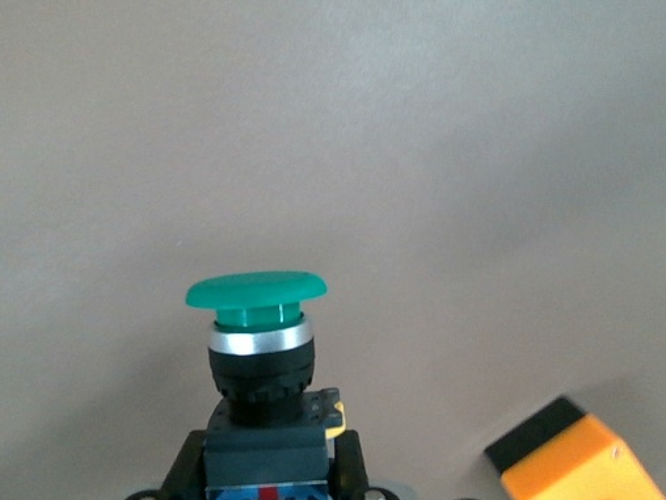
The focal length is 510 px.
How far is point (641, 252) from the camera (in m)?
0.34
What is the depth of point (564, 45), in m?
0.31
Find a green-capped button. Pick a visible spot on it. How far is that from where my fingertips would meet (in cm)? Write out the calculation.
Where the fingertips would meet: pixel (272, 456), depth ~ 16.4 cm
Green-capped button: pixel (254, 301), depth ~ 12.9 cm
Forward = object depth - fingertip depth = 12.9 - 16.4 = -3.5 cm
Right of the fingertips ~ -0.2 cm
Down from the fingertips ~ -5.2 cm
Distance = sqrt(forward**2 + right**2 + down**2) = sqrt((-3.5)**2 + (-0.2)**2 + (-5.2)**2) = 6.3 cm
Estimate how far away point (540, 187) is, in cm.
32.5
